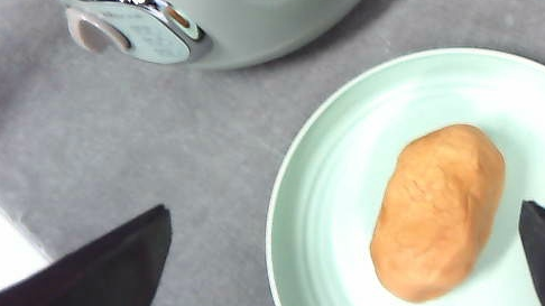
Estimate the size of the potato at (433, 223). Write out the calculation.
Physical size ≈ 8.9 cm
Opposite edges: (410, 301), (464, 124)
Size in pixels = √((464 − 410)² + (301 − 124)²) = 185 px
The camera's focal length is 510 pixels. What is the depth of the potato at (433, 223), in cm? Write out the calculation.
Distance from the camera = focal length × physical size ÷ size in pixels = 510 × 8.9 ÷ 185 = 24.5 cm
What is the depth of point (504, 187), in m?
0.281
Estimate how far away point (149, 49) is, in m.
0.308
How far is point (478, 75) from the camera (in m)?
0.296
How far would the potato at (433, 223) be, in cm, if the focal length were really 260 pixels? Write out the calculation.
Distance from the camera = focal length × physical size ÷ size in pixels = 260 × 8.9 ÷ 185 = 12.5 cm
